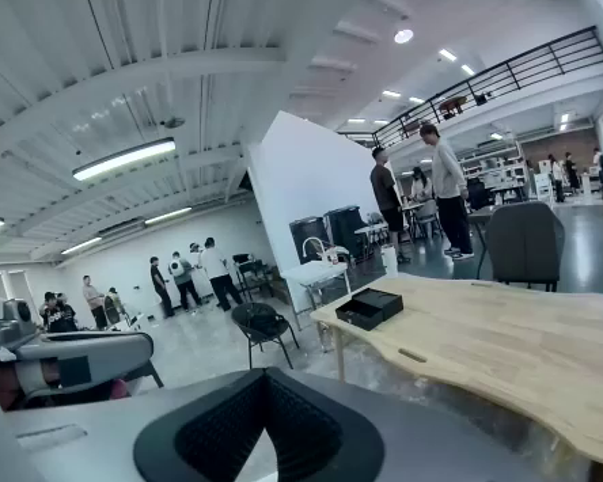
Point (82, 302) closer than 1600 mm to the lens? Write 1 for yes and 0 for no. 0
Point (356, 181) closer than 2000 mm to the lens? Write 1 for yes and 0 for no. 0
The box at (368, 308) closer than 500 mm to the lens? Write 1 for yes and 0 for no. 0
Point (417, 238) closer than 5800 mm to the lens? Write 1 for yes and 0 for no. 1
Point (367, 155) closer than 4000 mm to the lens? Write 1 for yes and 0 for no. 0
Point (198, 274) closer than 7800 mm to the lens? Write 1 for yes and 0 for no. 1
